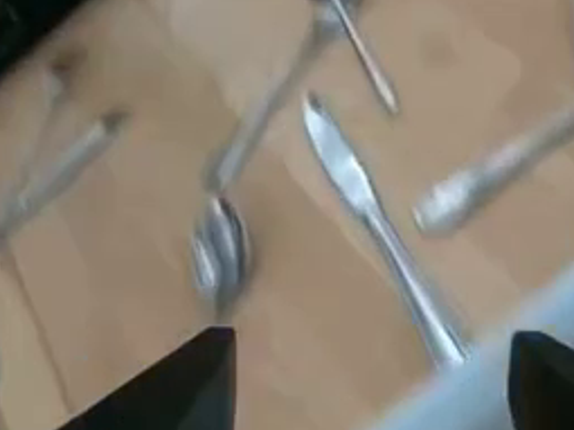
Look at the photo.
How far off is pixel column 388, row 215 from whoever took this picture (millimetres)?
Around 396 mm
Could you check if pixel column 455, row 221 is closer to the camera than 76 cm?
Yes
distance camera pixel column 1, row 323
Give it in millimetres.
Around 498 mm
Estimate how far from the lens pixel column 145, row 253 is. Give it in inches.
Around 18.4 in
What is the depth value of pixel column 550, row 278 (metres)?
Around 0.335 m
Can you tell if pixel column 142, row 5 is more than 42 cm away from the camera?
Yes
